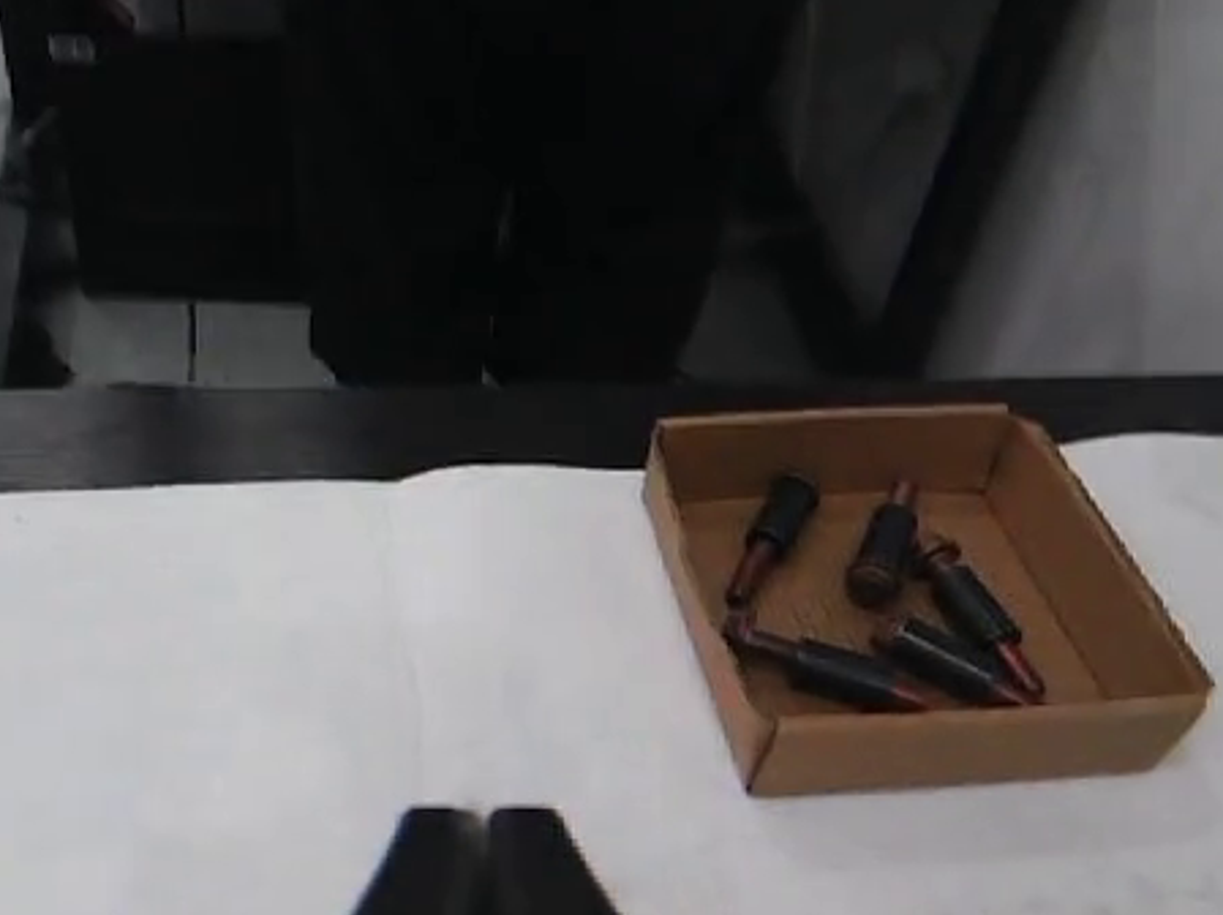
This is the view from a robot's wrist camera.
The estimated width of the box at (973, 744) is 168 millimeters.
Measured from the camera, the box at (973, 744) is 442 millimeters away.
